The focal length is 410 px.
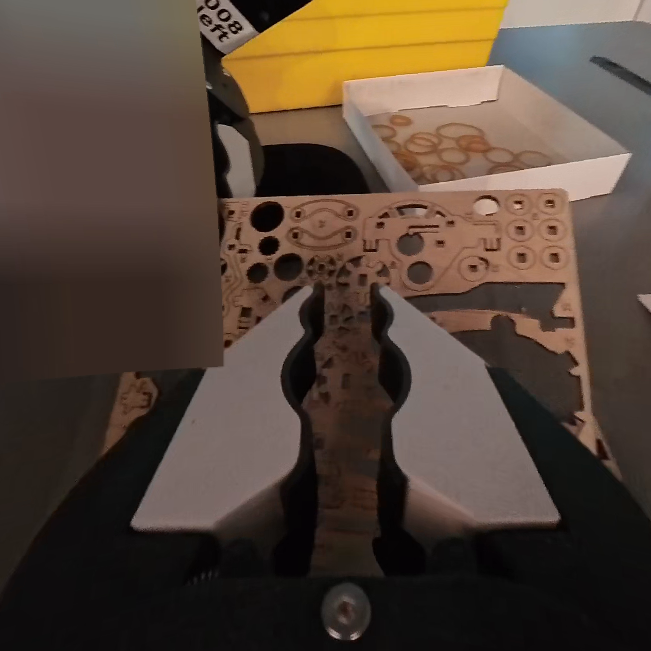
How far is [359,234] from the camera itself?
176 millimetres

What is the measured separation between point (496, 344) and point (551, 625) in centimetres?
11.7

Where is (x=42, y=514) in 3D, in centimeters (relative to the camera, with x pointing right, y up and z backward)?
(-11.3, -7.7, -17.9)

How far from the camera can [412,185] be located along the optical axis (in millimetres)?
270

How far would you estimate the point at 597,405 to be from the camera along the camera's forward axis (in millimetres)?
195

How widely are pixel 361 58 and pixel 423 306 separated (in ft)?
1.09

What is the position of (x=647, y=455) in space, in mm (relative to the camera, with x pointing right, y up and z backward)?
(147, -59, -178)

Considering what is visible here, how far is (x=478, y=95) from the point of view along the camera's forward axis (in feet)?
1.36

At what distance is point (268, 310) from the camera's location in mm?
174

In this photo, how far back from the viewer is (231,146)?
235 millimetres

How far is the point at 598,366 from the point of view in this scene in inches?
8.25

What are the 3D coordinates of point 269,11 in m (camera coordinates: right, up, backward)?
(-0.029, 0.179, -0.237)

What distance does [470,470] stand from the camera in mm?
70

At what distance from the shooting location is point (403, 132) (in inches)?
15.00

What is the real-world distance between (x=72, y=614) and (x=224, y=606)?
0.069 ft
